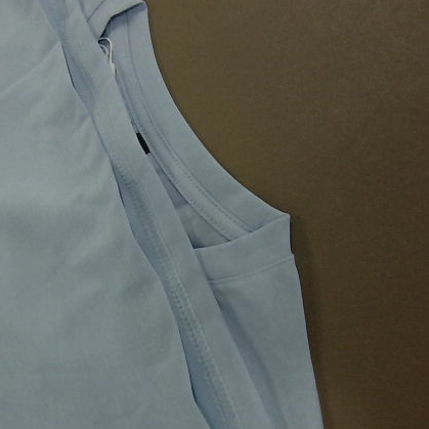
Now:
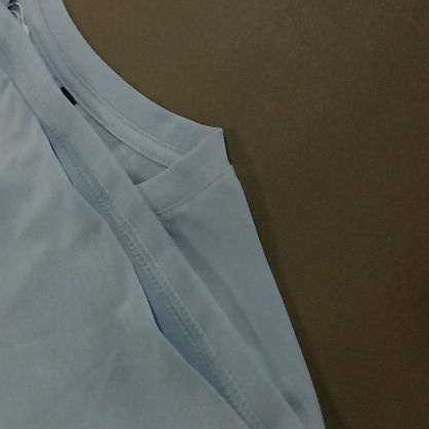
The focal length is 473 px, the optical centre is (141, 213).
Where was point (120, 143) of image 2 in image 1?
[186, 204]
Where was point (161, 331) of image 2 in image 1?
[194, 398]
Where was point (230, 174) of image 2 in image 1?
[291, 264]
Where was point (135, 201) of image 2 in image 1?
[192, 265]
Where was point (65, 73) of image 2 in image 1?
[143, 120]
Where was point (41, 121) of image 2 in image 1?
[113, 163]
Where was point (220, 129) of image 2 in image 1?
[288, 215]
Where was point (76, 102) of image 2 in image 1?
[149, 152]
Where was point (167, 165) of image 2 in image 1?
[229, 238]
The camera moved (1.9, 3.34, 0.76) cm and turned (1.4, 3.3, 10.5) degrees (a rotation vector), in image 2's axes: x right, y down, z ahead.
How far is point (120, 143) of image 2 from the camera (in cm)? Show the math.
In image 1: (186, 204)
Lens distortion: small
Without the rotation = (186, 204) rotated by (-1.4, -3.3, -10.5) degrees = (157, 210)
Parallax in y = 210 - 143 = 67 px
Pixels from centre = 210 - 213 = -3 px
Depth = (focal length * move down - pixels from centre * move ahead) / parallax = (473 * 3.34 - (-3) * 0.76) / 67 = (1579.82 - (-2.28)) / 67 = 1582.1 / 67 = 23.6 cm
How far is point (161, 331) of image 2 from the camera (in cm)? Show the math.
In image 1: (194, 398)
Lens distortion: small
Without the rotation = (194, 398) rotated by (-1.4, -3.3, -10.5) degrees = (201, 400)
Parallax in y = 400 - 331 = 69 px
Pixels from centre = 400 - 213 = 187 px
Depth = (focal length * move down - pixels from centre * move ahead) / parallax = (473 * 3.34 - 187 * 0.76) / 69 = (1579.82 - 142.12) / 69 = 1437.7 / 69 = 20.8 cm
